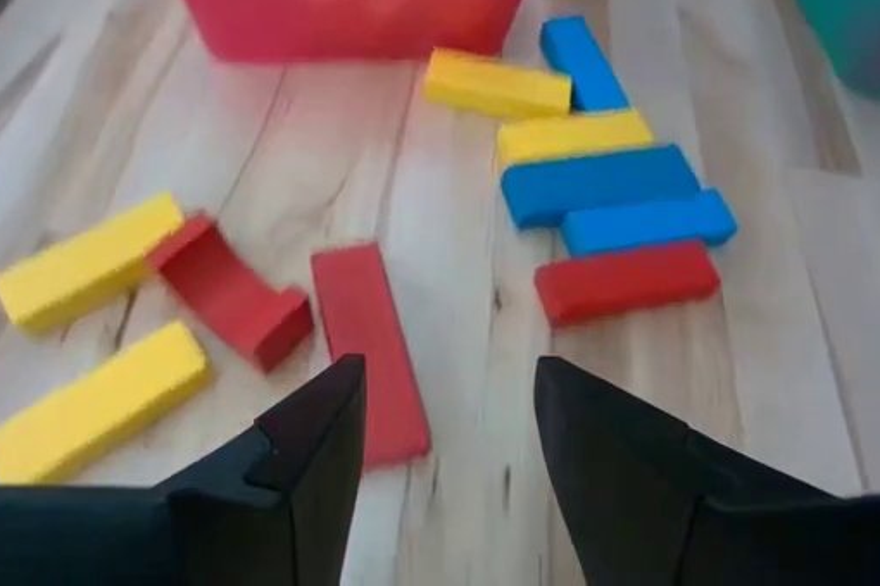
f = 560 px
Q: Would the right arm have the shorter reach to the yellow block seen at <99, 411>, if arms stood at the photo's left and right edges?
a: no
b: yes
A: a
Q: After the wrist spins the camera half a turn around its viewing axis, where would the blue block seen at <558, 187> be relative to the solid red block seen at <259, 317>: right or left?
a: right
b: left
A: b
Q: If a scanner bar swept this photo starting at its right side, which would it pass over sooner, the blue block seen at <558, 187> or the yellow block seen at <99, 411>?
a: the yellow block
b: the blue block
A: b
Q: Would shifting the gripper slightly leftward, as seen by the camera, bring it nearer to the solid red block seen at <259, 317>?
a: yes
b: no
A: a
